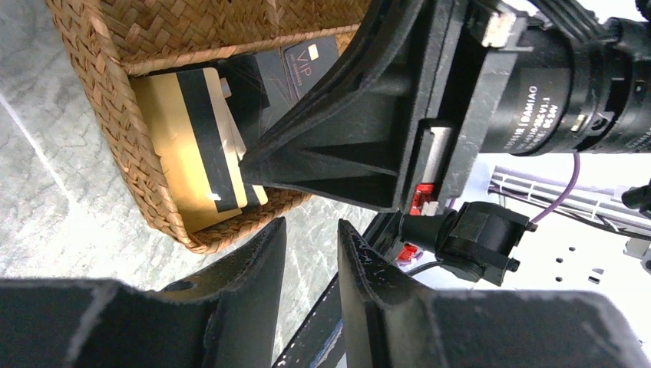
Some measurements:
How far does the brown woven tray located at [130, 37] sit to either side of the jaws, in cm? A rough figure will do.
10 centimeters to the left

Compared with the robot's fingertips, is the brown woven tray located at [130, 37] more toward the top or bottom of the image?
top

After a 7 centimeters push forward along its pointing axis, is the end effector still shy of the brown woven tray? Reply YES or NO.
YES

